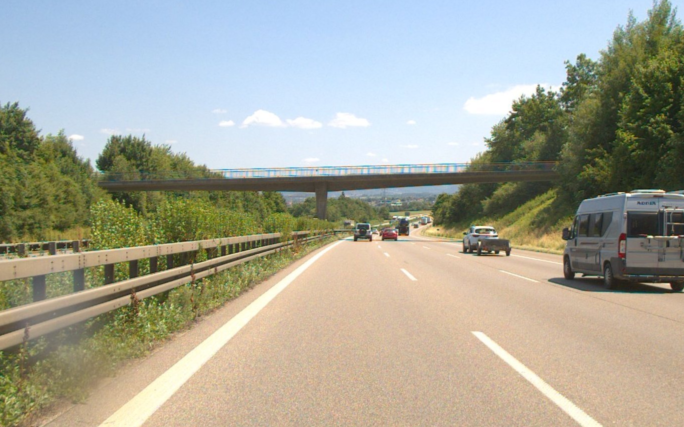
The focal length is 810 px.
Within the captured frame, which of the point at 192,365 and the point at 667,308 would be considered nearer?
the point at 192,365

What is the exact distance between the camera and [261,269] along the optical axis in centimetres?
2257

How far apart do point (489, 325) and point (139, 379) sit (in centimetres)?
618

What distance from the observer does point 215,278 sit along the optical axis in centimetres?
1785

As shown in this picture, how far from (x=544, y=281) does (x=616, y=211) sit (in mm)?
2731

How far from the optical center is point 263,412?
6.45 m

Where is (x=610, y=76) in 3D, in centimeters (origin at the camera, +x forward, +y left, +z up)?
(7306, -2445, 1193)

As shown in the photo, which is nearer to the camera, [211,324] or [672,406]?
[672,406]

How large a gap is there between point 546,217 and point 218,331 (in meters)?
68.8

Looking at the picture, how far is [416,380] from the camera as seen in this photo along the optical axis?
7.85 m

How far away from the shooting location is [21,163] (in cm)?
6309

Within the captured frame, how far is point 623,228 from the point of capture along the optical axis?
20430 mm

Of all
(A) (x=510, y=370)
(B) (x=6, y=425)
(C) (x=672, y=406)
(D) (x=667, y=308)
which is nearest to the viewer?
(B) (x=6, y=425)

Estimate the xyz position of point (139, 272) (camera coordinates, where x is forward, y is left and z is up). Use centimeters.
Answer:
(1294, 322, -90)

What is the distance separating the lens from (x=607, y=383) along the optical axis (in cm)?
782

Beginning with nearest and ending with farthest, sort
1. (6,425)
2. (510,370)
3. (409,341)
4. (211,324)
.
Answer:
1. (6,425)
2. (510,370)
3. (409,341)
4. (211,324)

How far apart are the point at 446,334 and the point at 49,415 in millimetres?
6141

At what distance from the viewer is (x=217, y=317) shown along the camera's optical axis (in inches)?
510

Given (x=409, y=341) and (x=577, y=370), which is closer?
(x=577, y=370)

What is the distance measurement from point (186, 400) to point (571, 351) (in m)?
5.07

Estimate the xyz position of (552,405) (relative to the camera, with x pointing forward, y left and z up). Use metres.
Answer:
(6.90, -1.81, -1.58)

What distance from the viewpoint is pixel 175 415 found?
6379 millimetres

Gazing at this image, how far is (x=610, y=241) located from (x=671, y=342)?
11019 mm
